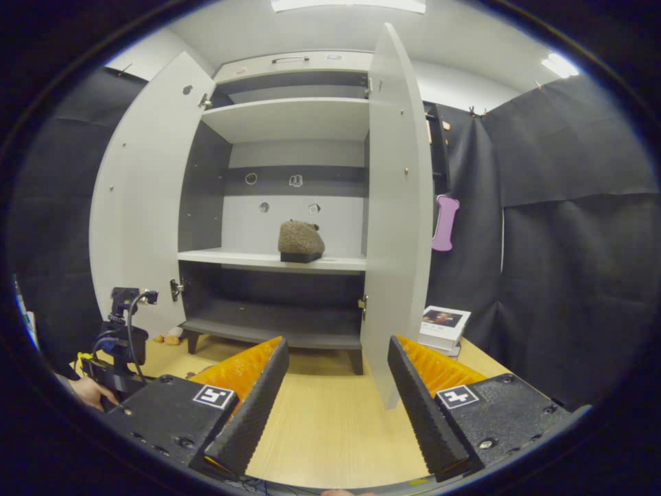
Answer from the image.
From the viewpoint of this photo, point (284,307) is sixty-three centimetres away.
Depth comparison of point (336,242) and point (359,370): the farther is point (336,242).
Point (518,201) has a depth from the camera of seventy-five centimetres.
Comparing point (400,95) with point (338,420), the object at greater depth is point (338,420).
Seen from the camera, point (468,379) lies at a depth of seven centimetres.
The distance from point (338,420) to point (400,95) is sixty centimetres.
